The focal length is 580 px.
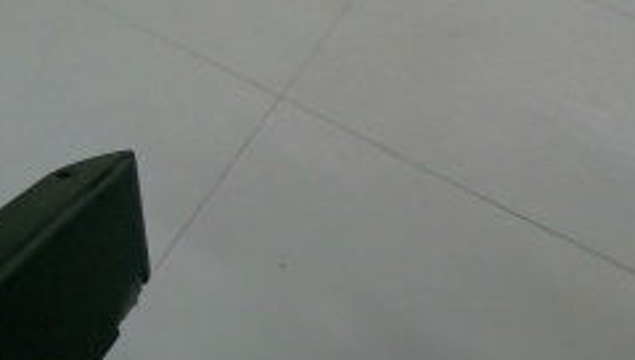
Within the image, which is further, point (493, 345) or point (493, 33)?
point (493, 33)

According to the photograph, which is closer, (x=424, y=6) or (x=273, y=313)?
(x=273, y=313)

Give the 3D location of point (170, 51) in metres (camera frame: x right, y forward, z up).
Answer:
(-0.055, 0.219, 0.048)

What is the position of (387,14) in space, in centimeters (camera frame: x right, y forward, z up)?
(2.7, 21.5, 6.3)

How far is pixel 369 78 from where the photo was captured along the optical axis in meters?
0.205

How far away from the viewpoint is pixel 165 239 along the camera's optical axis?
0.190 meters

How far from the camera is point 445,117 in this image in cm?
19.6

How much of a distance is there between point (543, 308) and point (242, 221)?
0.097 meters

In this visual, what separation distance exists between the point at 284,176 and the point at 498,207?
0.233 feet

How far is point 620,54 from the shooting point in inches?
7.76

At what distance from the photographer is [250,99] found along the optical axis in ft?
0.680

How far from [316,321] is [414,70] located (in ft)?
0.307

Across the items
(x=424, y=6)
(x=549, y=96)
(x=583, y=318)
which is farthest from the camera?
(x=424, y=6)

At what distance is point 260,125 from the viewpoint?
0.203 m

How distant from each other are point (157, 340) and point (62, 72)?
4.23 inches

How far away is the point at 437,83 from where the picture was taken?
20.1 centimetres

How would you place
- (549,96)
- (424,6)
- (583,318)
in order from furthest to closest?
(424,6), (549,96), (583,318)

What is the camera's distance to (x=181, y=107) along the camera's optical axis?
20.9 centimetres

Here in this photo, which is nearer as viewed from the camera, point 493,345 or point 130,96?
point 493,345

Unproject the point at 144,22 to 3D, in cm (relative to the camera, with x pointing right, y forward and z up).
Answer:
(-6.6, 22.5, 6.1)

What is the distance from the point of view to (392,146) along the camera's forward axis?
7.62 inches

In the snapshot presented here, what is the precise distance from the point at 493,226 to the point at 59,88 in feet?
0.530

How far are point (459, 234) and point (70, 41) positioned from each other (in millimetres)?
162
